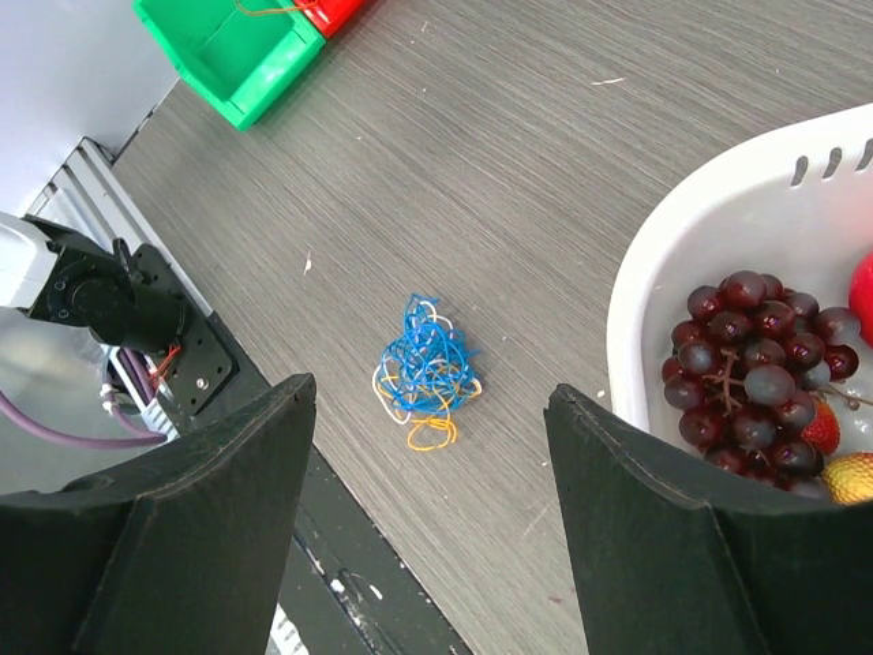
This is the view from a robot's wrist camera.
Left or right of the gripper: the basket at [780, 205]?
Confirmed: right.
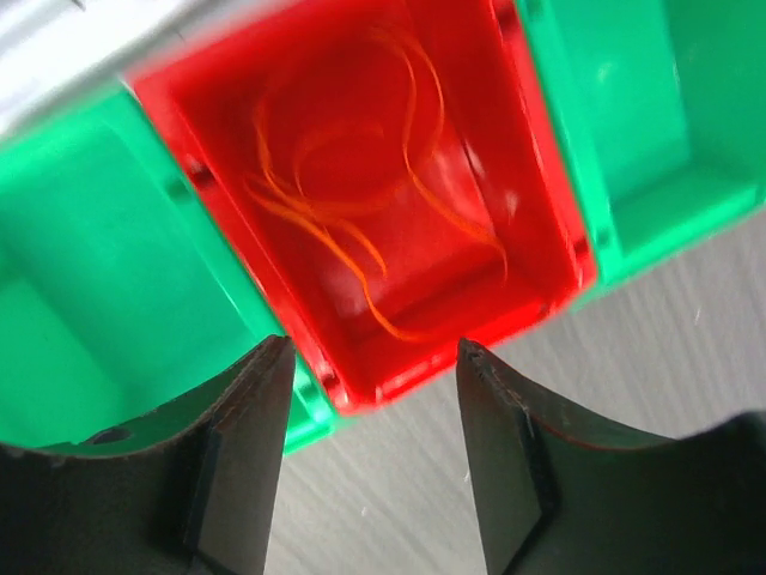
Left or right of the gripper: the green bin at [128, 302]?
Confirmed: left.
